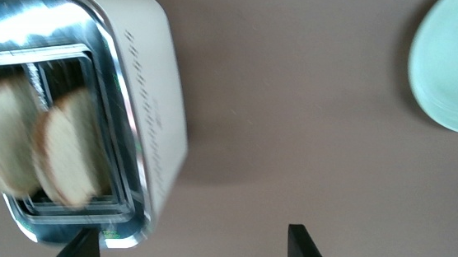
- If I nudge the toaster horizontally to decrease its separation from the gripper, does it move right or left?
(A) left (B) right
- B
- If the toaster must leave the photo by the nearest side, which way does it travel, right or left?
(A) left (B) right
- A
